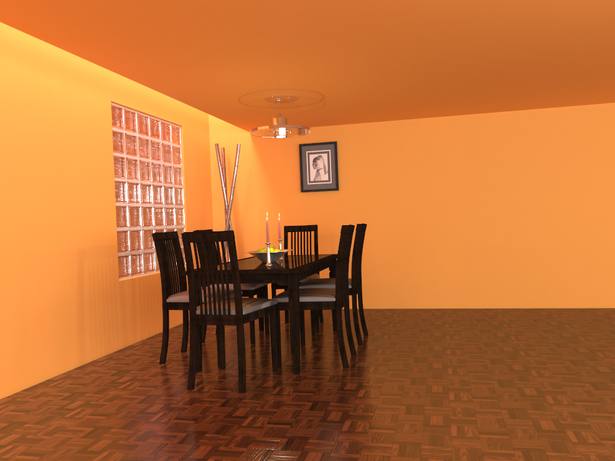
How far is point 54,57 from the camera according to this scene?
3.25 metres

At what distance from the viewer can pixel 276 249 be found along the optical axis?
354cm

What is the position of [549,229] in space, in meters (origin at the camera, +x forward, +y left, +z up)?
(4.73, -2.07, 0.01)

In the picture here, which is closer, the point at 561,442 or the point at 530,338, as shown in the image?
the point at 561,442

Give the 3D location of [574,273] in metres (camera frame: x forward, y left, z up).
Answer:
(4.69, -2.27, -0.36)

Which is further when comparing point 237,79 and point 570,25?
point 237,79

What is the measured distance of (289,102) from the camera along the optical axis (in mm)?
4069

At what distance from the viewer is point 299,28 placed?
2.52 meters

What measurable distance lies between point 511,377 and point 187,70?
240cm

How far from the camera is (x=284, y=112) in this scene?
4.45m

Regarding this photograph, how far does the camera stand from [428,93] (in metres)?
3.94

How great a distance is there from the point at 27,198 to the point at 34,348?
819mm

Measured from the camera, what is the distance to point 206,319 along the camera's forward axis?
280cm

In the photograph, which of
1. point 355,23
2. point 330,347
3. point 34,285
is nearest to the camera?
point 355,23

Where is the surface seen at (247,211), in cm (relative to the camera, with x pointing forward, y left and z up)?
(536, 58, 19)

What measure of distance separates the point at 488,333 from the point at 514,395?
1.36 m

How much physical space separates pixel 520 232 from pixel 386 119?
153 centimetres

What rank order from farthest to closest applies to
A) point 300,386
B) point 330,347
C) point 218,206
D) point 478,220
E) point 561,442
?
point 218,206 → point 478,220 → point 330,347 → point 300,386 → point 561,442

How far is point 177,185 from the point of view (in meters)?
4.78

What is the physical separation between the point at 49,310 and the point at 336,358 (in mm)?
1680

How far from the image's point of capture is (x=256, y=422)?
231cm

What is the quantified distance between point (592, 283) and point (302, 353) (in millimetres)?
2720

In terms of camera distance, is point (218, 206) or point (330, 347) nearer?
point (330, 347)
